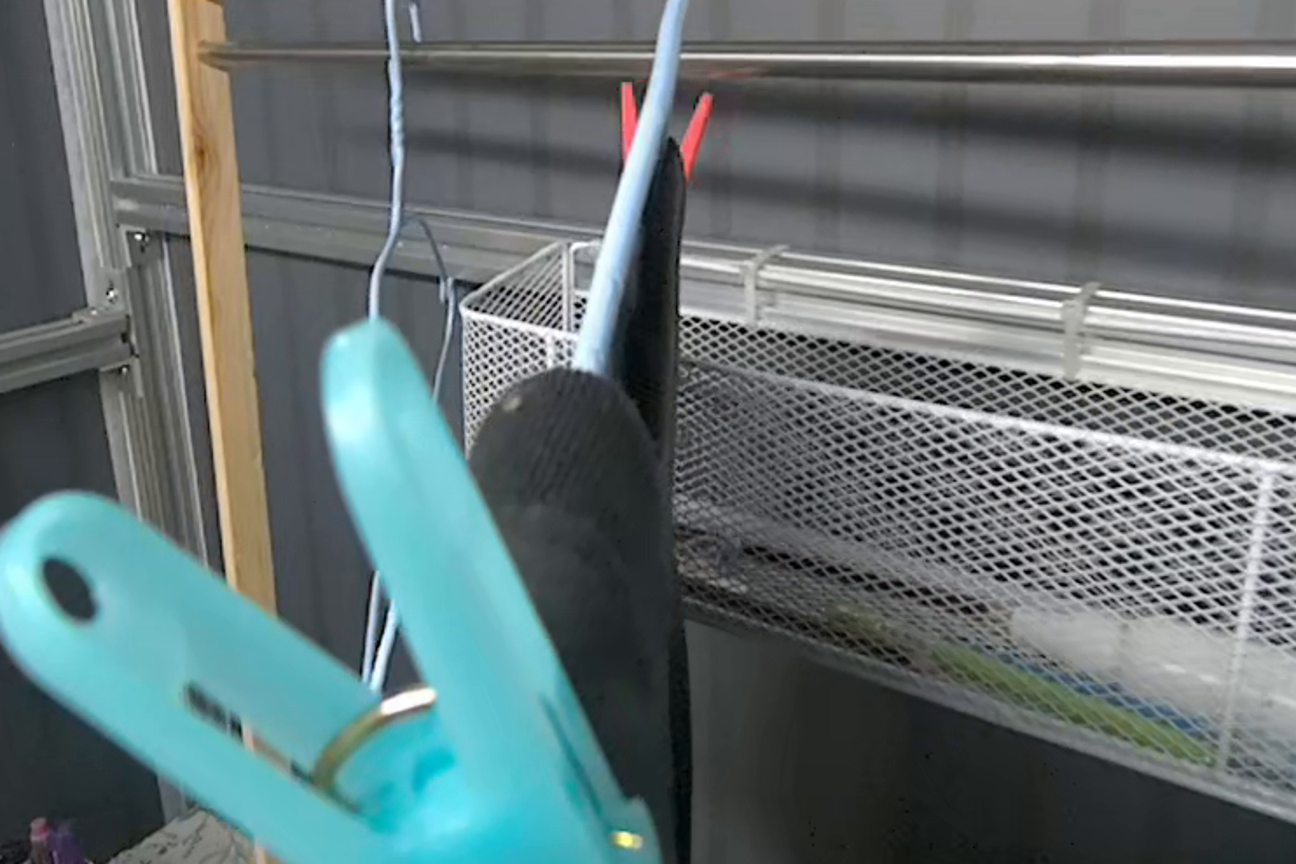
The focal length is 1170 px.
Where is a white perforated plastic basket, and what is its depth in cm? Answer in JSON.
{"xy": [1127, 521], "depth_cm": 38.1}
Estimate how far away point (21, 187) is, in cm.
80.1
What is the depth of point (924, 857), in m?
0.609
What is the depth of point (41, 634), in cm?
7.1
